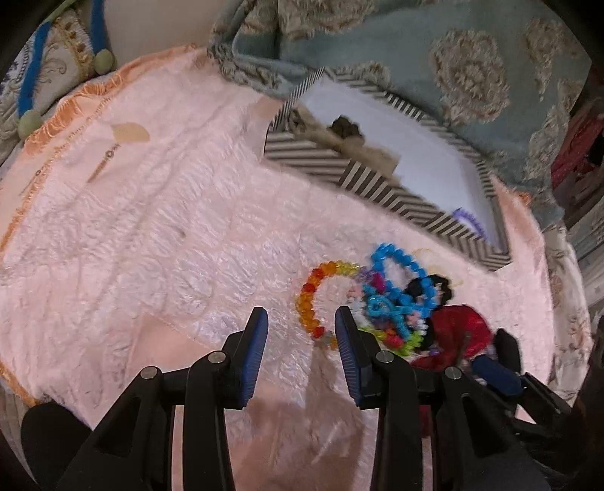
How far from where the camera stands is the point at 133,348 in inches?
3.96

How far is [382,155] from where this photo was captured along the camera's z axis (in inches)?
7.79

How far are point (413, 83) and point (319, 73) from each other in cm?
16.5

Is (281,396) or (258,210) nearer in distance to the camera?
(281,396)

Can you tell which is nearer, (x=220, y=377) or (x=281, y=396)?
(x=220, y=377)

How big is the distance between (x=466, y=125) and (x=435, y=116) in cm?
7.4

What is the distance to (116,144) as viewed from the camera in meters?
0.175

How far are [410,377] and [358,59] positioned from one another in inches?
16.99

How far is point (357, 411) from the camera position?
126 mm

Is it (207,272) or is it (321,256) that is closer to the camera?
(207,272)

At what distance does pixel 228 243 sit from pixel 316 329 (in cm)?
8.3

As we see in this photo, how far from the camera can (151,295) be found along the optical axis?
0.380ft

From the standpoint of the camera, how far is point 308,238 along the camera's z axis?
0.177 meters

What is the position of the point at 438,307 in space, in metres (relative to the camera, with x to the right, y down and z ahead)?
(0.116, 0.046, 0.170)

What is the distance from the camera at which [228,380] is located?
6.8 cm

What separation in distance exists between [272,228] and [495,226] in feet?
1.060

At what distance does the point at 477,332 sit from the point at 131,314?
24.5cm

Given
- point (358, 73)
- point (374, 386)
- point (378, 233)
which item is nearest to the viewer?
point (374, 386)

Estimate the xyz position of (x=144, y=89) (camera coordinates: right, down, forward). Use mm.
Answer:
(-229, -238, 214)

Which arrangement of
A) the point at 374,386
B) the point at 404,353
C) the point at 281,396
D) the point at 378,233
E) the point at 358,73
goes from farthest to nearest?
the point at 358,73 > the point at 378,233 > the point at 404,353 > the point at 281,396 > the point at 374,386

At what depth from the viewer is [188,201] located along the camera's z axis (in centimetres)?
15.0

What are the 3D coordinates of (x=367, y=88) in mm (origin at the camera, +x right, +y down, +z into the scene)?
(106, -269, 298)

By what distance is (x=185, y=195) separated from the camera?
0.150m
